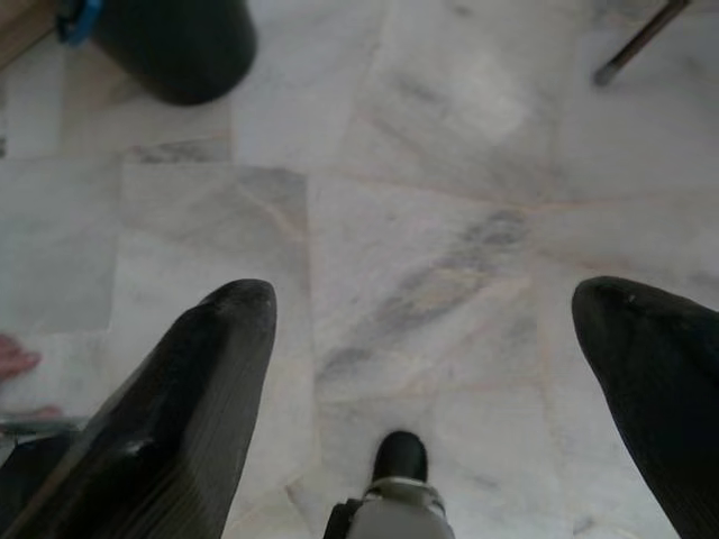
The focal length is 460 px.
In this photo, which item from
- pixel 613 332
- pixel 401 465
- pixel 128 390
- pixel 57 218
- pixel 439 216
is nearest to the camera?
pixel 128 390

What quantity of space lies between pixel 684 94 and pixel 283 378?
0.82 meters

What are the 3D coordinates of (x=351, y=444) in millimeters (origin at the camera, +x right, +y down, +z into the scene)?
(-11, 250, 631)

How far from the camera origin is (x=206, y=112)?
82.5 cm

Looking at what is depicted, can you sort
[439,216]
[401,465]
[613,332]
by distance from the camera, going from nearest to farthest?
[613,332] → [401,465] → [439,216]

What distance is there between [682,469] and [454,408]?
0.59 metres

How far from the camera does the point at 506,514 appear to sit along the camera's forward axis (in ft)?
1.93

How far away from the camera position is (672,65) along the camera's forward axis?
2.588ft

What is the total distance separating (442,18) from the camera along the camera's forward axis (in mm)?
801

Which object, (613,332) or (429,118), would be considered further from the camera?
(429,118)

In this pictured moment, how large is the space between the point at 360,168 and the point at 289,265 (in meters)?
0.19

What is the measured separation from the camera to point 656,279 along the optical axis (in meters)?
0.65

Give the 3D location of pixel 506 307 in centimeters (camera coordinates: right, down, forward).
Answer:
(21.1, 6.2, 65.4)

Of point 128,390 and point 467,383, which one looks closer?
point 128,390

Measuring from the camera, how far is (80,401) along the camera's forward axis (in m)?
0.71

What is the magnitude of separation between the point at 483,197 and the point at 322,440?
16.92 inches

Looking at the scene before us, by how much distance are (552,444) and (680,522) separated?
1.992 feet

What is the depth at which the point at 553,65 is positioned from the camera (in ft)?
2.57

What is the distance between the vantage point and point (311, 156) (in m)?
0.75

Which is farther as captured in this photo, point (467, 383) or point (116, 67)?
point (116, 67)

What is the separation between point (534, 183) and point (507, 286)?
0.561 feet

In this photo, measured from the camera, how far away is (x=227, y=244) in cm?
73.7

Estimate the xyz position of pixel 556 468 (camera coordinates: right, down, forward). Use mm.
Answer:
(260, 269, 595)
